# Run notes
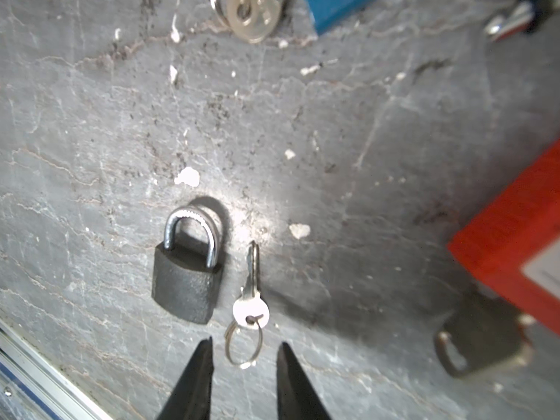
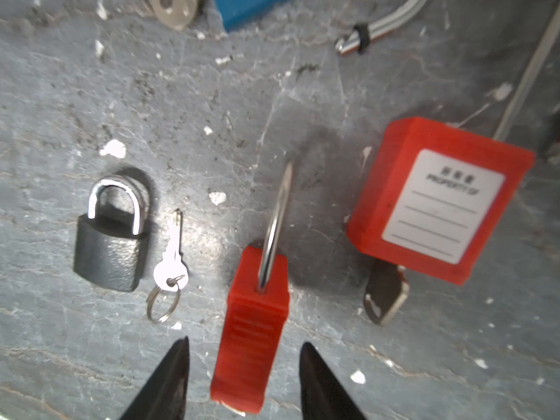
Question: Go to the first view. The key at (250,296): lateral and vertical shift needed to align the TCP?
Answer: Right by 0.2 in / up by 0.2 in.

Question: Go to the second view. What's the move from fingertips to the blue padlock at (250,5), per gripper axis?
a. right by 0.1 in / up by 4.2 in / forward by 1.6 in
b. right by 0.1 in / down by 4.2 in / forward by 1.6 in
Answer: a.

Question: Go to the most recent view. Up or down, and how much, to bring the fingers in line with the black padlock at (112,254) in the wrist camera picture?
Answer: Up by 0.8 in.

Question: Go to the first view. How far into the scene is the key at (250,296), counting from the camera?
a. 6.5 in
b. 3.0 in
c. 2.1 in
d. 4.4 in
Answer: d.

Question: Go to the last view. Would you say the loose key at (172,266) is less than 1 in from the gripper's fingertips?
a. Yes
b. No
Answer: b.

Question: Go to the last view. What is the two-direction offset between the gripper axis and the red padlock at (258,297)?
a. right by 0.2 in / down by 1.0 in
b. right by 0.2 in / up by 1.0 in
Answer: b.

